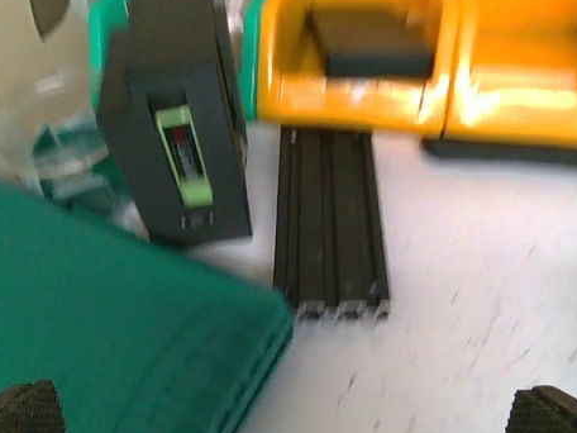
Operator: Guess how far pixel (36, 326) is from the lens. Give it in metres. Return JSON.
Robot: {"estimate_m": 0.219}
Operator: Which one's nearer, pixel (413, 222) or pixel (173, 90)? Return JSON.
Robot: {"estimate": "pixel (173, 90)"}
Operator: Tell me the distance between pixel (518, 312) and pixel (108, 94). Give it in metres. Return JSON.
Robot: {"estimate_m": 0.228}
Operator: What depth does the camera see pixel (394, 317) at (metres)? Return JSON.
Robot: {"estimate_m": 0.258}
Operator: Say the depth of pixel (518, 312). Give it in metres. Return JSON.
Robot: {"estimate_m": 0.254}
Operator: Checking: how far is pixel (470, 327) from my camera right now (metres)? Return JSON.
Robot: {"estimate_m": 0.251}
Operator: What's the z-distance of pixel (108, 94) from the camera (metres)? Return JSON.
Robot: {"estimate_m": 0.222}
